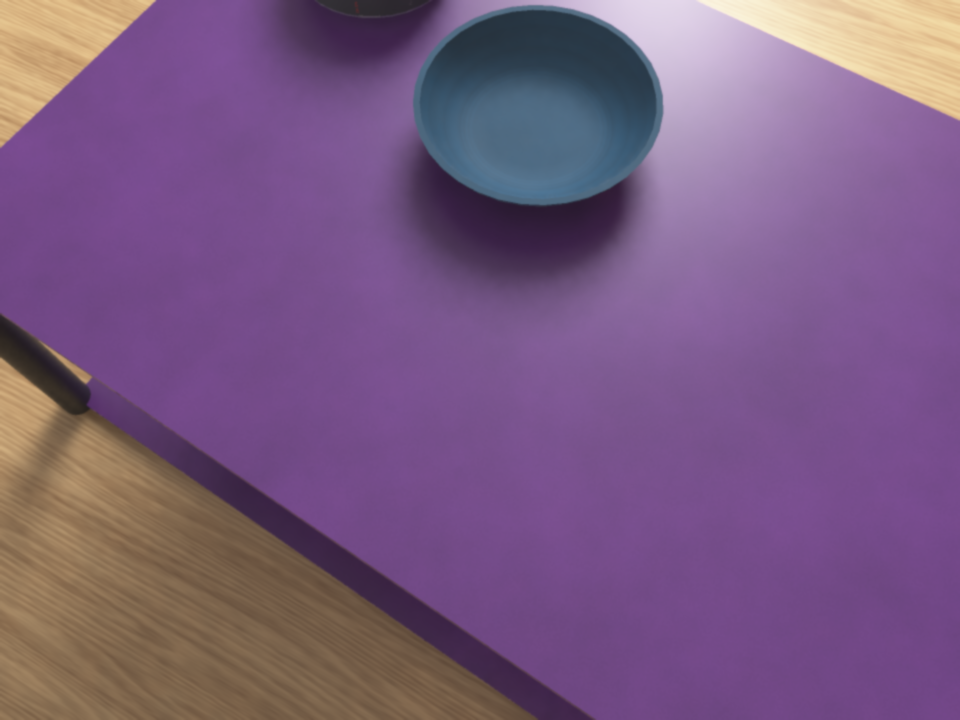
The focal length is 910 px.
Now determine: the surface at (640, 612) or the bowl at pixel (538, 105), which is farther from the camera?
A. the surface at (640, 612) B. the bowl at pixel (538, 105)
B. the bowl at pixel (538, 105)
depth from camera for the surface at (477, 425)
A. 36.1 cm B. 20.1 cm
A. 36.1 cm
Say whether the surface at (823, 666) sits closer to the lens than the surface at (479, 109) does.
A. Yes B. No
A. Yes
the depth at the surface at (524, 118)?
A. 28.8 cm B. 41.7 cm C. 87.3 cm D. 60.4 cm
B. 41.7 cm
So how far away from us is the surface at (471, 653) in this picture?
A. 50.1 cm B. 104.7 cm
A. 50.1 cm
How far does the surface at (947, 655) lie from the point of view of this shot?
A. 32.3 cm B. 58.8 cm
A. 32.3 cm
